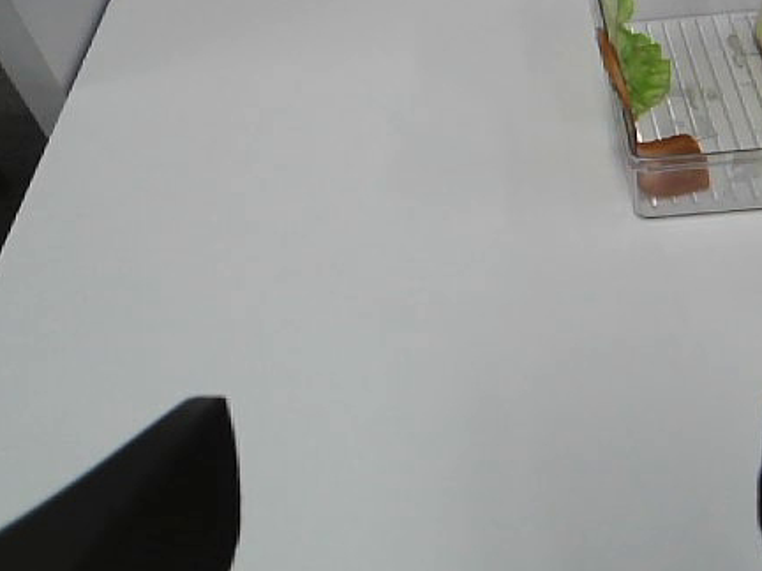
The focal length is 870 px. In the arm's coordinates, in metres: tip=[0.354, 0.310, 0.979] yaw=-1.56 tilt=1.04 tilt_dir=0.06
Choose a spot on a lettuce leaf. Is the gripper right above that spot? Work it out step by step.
Lettuce leaf: at (625, 16)
Spot straight below the gripper: below the picture
Gap right in the picture ≈ 0.061 m
Gap up in the picture ≈ 0.332 m
Picture right, in the arm's axes = (cos(yaw), sin(yaw)) = (cos(-1.56), sin(-1.56)) = (0.011, -1.000)
Picture up, in the arm's axes = (-sin(yaw), cos(yaw)) = (1.000, 0.011)
Move = gap right · picture right + gap up · picture up = 0.061 · (0.011, -1.000) + 0.332 · (1.000, 0.011) = (0.333, -0.057) m
Target = tip + move = (0.354, 0.310) + (0.333, -0.057) = (0.687, 0.253) m
Distance to move = √(0.333² + (-0.057)²) = 0.338 m
Lined up (within 0.02 m)? 0.338 ≥ 0.02, so no
